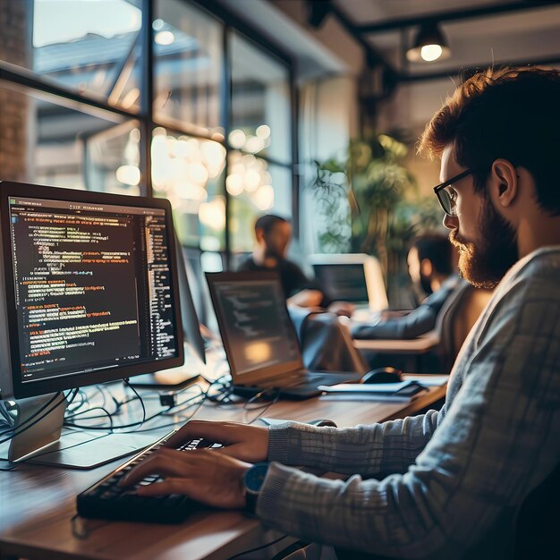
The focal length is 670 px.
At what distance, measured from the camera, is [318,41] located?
5797mm

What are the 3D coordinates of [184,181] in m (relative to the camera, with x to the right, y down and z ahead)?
(-0.74, -0.76, 5.19)

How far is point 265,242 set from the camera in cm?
430

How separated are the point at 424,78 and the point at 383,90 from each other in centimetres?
46

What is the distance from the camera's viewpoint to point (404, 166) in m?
7.14

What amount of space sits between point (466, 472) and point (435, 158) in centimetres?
64

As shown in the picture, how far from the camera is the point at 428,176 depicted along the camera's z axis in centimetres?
729

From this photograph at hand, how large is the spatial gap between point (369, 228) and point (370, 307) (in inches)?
74.0

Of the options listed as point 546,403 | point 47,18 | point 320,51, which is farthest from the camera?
point 320,51

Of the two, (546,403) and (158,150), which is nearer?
(546,403)

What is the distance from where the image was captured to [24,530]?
0.87 m

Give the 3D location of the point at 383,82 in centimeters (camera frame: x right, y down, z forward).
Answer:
(111, -213, 723)

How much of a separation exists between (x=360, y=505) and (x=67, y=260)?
2.45 feet

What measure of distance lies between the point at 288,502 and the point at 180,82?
5123mm

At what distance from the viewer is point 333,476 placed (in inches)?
48.7

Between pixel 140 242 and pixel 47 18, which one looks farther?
pixel 47 18

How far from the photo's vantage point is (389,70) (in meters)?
7.25

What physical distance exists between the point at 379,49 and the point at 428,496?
7.11 meters

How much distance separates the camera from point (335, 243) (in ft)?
20.9

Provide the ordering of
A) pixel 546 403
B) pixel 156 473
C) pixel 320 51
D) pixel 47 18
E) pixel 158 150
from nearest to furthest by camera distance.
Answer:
pixel 546 403 → pixel 156 473 → pixel 47 18 → pixel 158 150 → pixel 320 51

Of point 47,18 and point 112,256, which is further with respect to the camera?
point 47,18

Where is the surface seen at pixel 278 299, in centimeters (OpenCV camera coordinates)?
(0, 6, 211)

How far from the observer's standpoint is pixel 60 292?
1.26 meters
